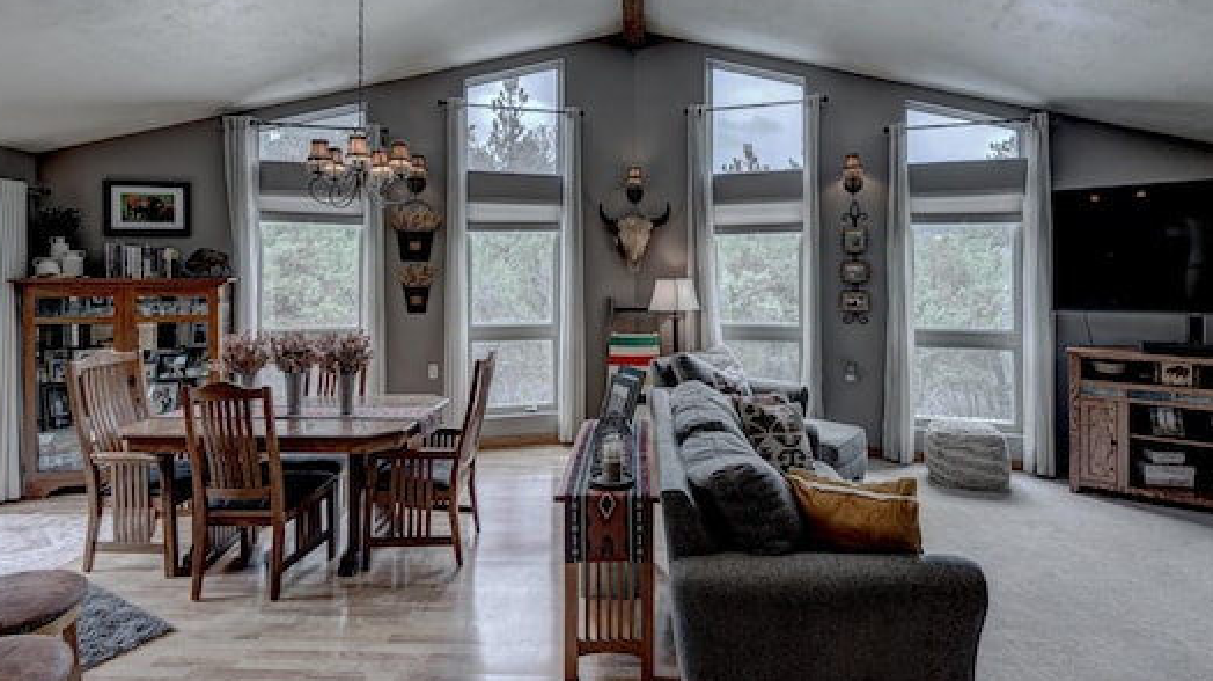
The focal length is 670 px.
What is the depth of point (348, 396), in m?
3.73
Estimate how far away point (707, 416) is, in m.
3.19
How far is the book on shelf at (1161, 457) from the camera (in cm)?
440.8
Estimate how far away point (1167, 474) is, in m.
4.37
